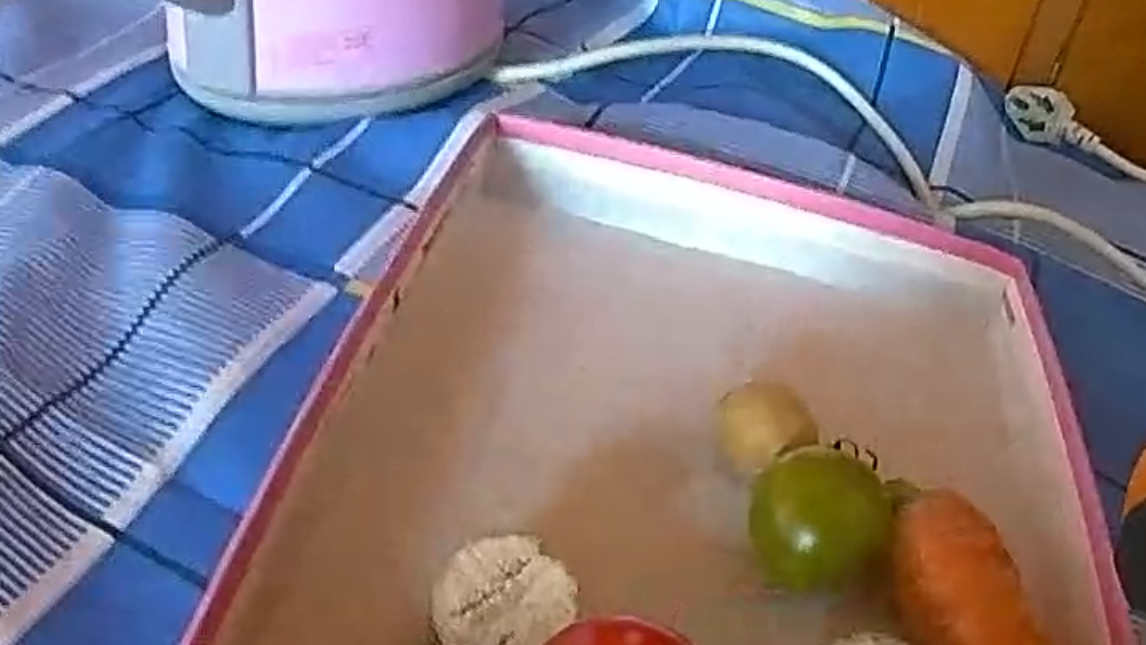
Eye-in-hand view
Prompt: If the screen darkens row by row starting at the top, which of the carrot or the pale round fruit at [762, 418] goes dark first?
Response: The pale round fruit

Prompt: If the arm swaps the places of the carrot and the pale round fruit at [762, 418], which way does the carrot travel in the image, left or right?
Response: Left

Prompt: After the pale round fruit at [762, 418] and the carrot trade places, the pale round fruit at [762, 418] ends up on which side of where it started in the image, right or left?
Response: Right

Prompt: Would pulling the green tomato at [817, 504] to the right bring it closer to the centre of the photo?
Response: No

